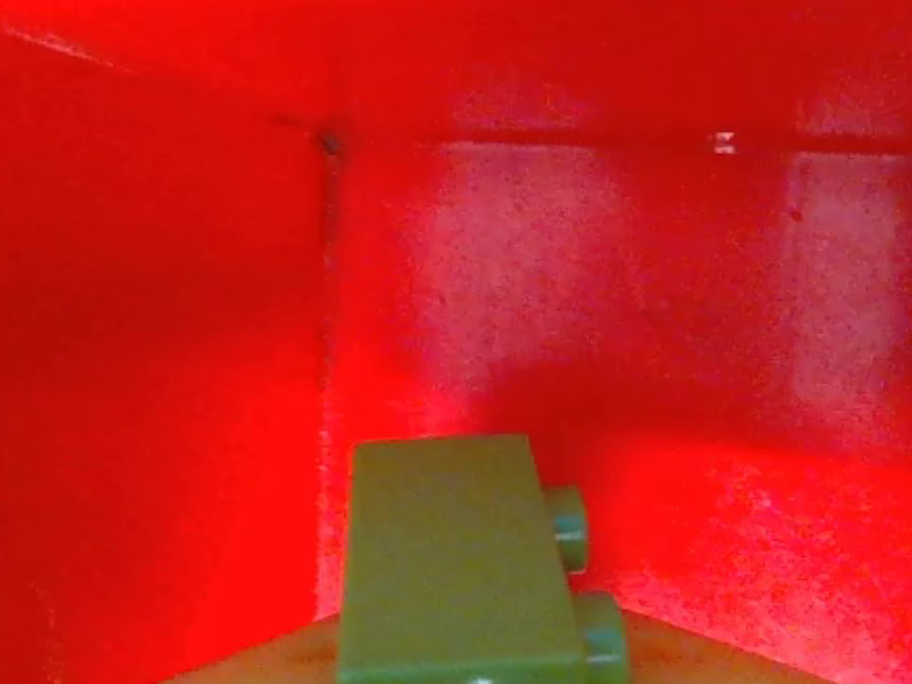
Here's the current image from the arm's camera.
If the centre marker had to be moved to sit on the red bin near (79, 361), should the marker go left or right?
Left
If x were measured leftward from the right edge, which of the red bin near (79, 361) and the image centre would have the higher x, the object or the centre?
The object
